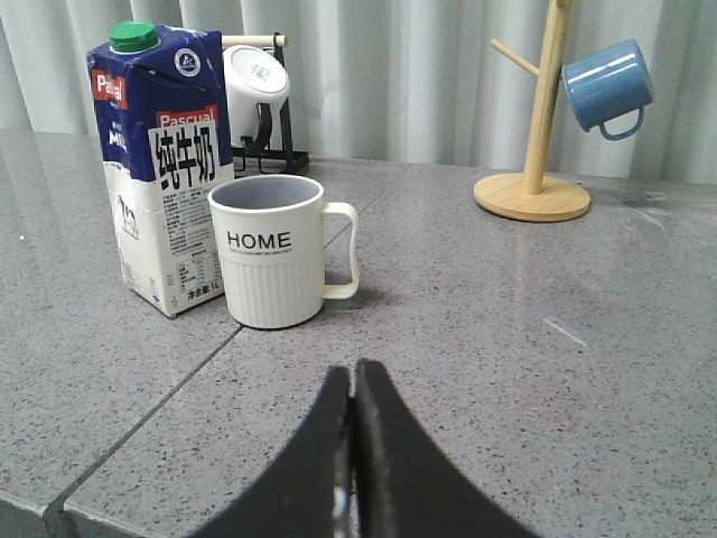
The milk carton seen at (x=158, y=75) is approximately 9.1cm in width.
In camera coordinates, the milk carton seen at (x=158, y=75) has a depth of 35.7cm.
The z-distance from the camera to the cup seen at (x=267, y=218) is 36.6cm.
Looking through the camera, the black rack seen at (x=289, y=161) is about 75.0cm away.
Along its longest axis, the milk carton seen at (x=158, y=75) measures 20.4cm.
